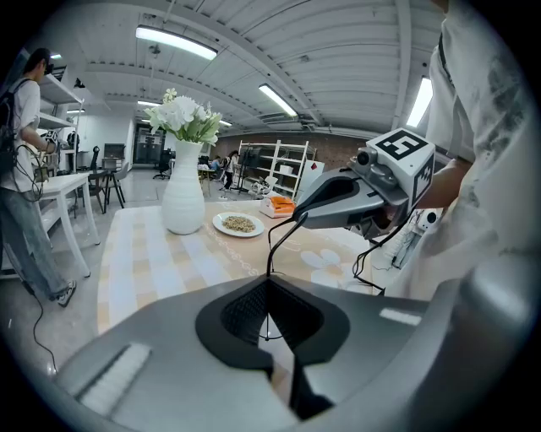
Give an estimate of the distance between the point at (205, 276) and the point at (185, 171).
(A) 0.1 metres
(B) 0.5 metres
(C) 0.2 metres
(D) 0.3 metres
C

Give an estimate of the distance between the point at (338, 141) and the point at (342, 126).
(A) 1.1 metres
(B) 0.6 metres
B

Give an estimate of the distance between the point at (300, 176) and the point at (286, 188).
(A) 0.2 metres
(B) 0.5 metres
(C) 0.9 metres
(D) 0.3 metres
B

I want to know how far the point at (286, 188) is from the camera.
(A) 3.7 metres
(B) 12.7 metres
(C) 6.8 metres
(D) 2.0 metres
A

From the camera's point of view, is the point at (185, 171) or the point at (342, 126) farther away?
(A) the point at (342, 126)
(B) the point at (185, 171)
A

